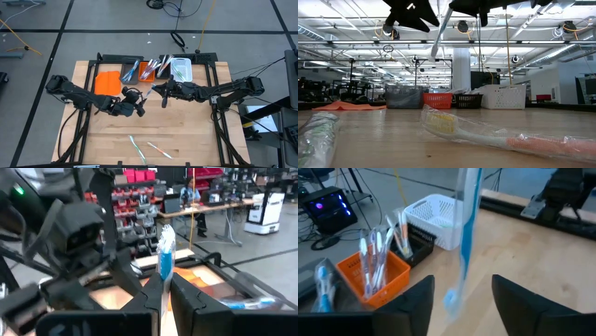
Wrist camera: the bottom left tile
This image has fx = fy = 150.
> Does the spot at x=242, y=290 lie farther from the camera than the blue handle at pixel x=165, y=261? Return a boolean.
True
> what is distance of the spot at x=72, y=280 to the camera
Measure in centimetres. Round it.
17
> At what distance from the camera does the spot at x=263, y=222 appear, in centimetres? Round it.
300
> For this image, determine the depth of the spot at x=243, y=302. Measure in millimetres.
388
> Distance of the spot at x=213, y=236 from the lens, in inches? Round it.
129
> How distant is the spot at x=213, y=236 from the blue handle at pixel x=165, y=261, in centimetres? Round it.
347
